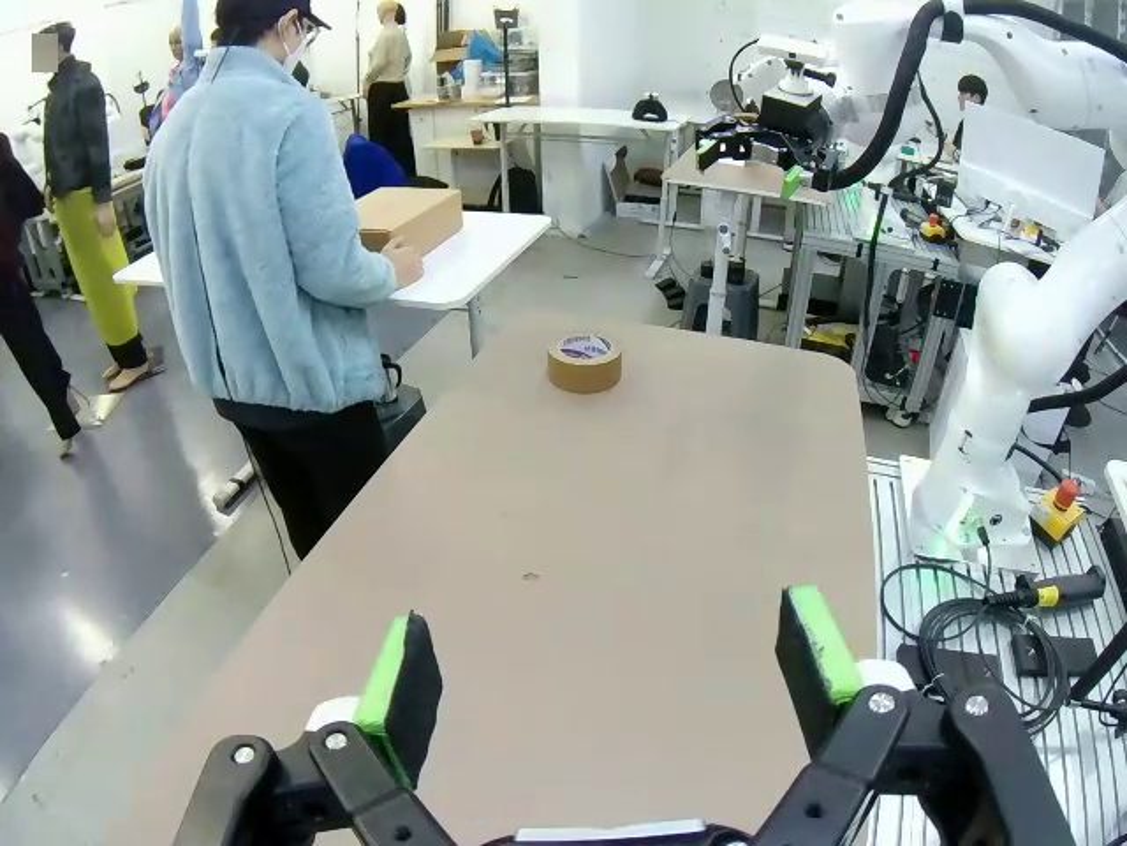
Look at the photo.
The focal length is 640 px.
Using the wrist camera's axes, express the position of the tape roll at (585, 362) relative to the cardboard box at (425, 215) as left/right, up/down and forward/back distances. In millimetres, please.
right: 343 mm; down: 389 mm; back: 459 mm

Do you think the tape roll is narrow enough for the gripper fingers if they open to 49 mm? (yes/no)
no

